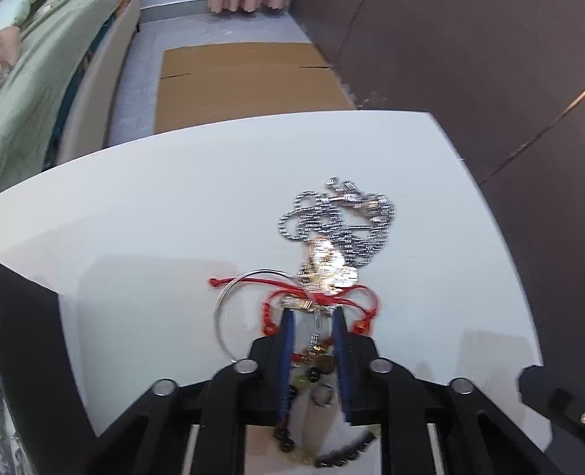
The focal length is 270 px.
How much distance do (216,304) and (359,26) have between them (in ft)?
3.398

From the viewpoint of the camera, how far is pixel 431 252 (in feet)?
0.539

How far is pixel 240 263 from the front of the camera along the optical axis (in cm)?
13.8

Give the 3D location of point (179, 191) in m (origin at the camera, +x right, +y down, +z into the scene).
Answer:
(-0.066, -0.027, 0.147)

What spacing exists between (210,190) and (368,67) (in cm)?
89.0

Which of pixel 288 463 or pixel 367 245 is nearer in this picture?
pixel 288 463

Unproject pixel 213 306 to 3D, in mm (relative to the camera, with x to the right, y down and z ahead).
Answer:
(-40, 34, 127)

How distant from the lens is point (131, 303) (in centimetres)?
11.8

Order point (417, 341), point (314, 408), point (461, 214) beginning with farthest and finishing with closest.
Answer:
point (461, 214) → point (417, 341) → point (314, 408)

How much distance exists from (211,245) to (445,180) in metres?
0.184

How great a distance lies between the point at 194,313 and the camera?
4.88 inches

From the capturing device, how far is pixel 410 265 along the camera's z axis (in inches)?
6.19

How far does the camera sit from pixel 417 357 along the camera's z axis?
13.5 cm

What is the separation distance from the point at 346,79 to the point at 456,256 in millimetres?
973

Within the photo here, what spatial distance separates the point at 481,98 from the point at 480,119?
0.174 ft

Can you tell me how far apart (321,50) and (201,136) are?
1164mm

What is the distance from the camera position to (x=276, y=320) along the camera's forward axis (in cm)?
13.0

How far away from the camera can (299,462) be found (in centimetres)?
10.2

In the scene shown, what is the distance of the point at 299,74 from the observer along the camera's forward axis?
0.923 meters

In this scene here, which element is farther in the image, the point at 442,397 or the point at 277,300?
the point at 277,300

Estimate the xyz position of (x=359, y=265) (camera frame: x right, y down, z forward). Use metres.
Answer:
(0.038, 0.016, 0.150)

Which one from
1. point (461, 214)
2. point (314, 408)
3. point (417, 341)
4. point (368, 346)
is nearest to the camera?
point (368, 346)

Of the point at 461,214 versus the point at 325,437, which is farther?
the point at 461,214
